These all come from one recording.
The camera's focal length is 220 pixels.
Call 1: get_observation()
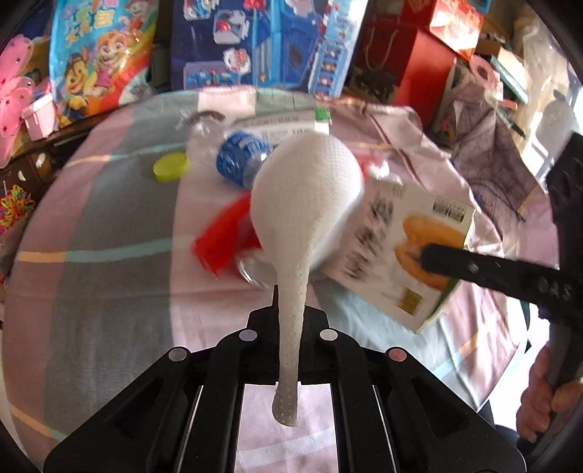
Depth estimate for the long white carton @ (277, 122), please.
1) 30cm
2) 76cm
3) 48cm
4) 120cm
1) 30cm
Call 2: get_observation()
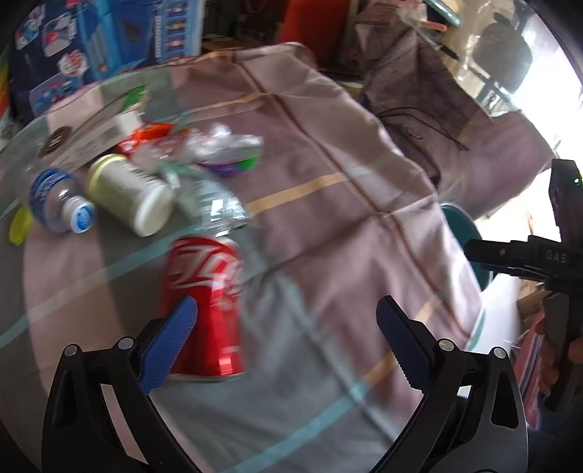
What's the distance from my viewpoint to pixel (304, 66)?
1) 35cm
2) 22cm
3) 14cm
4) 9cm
1) 35cm
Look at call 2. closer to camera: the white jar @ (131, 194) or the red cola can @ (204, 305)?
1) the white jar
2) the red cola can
2) the red cola can
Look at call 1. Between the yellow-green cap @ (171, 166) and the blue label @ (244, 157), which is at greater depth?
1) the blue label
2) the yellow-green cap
2) the yellow-green cap
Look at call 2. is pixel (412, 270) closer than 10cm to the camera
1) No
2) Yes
1) No
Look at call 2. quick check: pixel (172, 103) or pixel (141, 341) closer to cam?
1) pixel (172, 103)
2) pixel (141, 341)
2) pixel (141, 341)
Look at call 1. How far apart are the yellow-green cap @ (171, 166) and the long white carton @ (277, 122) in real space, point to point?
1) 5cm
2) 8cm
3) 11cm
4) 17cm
4) 17cm
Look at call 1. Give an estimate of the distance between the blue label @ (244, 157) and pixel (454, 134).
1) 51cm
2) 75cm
2) 75cm
